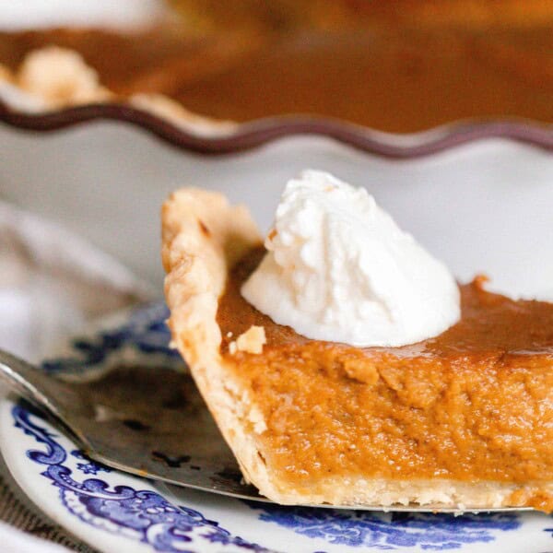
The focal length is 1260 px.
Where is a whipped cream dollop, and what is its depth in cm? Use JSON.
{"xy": [348, 270], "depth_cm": 23.1}
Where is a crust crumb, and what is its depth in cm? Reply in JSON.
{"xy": [249, 341], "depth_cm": 22.3}
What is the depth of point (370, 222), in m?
0.24
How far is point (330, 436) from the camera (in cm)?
23.1
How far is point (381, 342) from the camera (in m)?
0.23
